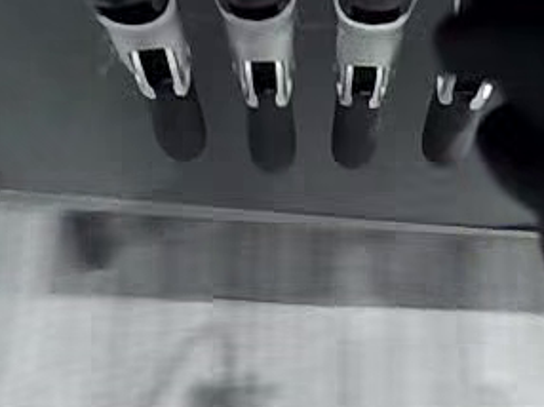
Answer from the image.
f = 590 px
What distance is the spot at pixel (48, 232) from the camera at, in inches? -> 26.6in from the camera.
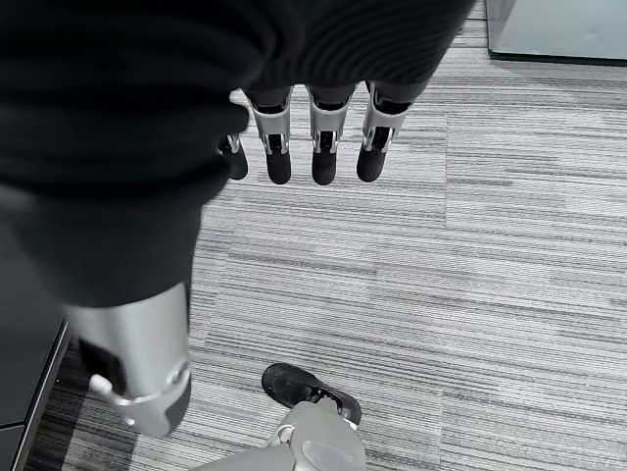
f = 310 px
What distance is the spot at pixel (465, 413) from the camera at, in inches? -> 21.1in from the camera.
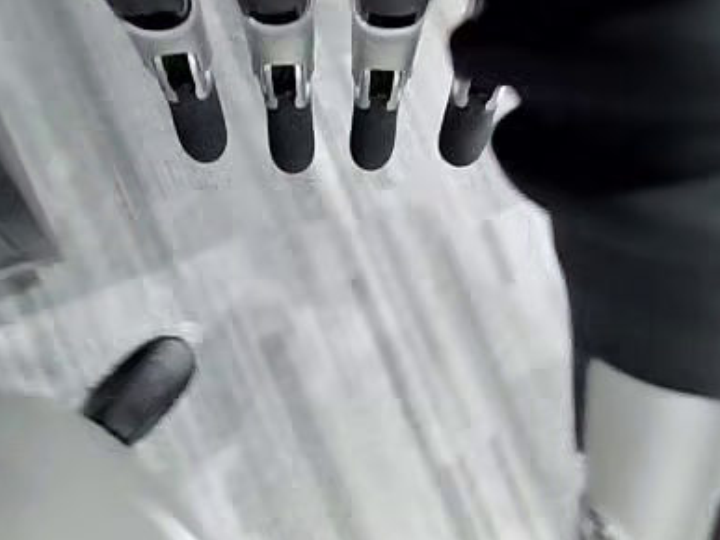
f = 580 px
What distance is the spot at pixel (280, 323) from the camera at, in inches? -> 26.2in from the camera.
